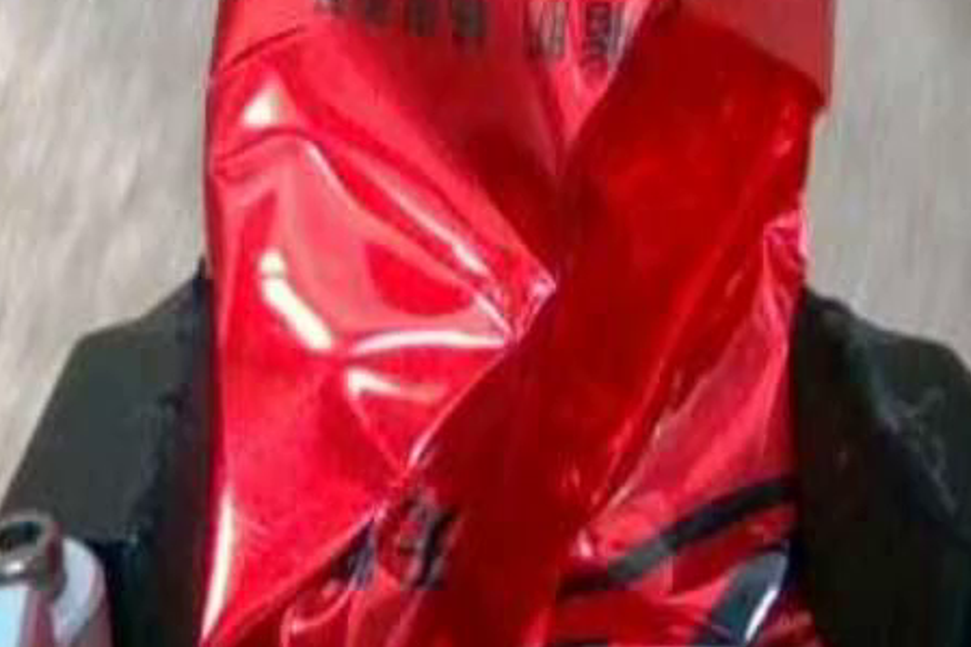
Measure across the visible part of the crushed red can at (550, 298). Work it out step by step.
Physical span ≈ 6.4 cm
Edge pixels: (210, 298), (801, 298)
Span in the image = 801 − 210 = 591 px
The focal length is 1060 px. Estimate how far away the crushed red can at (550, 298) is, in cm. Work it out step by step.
Depth = focal length × physical span ÷ span in the image = 1060 × 6.4 ÷ 591 = 11.5 cm
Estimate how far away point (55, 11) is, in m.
0.222
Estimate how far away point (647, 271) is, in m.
0.112
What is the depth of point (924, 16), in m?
0.264
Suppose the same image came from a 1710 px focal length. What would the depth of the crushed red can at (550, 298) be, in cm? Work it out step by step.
Depth = focal length × physical span ÷ span in the image = 1710 × 6.4 ÷ 591 = 18.5 cm
